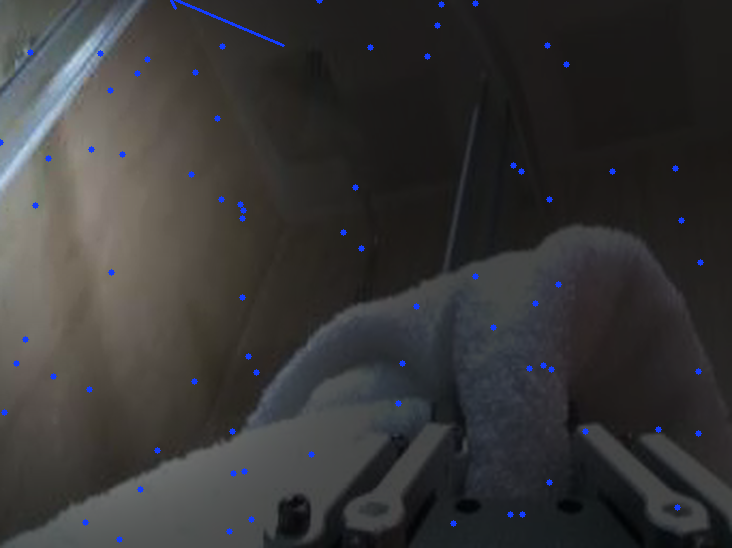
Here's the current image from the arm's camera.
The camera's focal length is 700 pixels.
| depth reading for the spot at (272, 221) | 2.13 m. |
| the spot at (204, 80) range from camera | 1.92 m. |
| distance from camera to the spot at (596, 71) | 1.63 m. |
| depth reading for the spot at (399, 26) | 1.74 m. |
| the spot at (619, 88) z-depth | 1.64 m. |
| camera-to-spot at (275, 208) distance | 2.14 m. |
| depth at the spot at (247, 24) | 1.84 m. |
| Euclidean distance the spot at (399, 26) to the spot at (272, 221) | 0.63 m. |
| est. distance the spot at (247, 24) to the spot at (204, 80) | 0.17 m. |
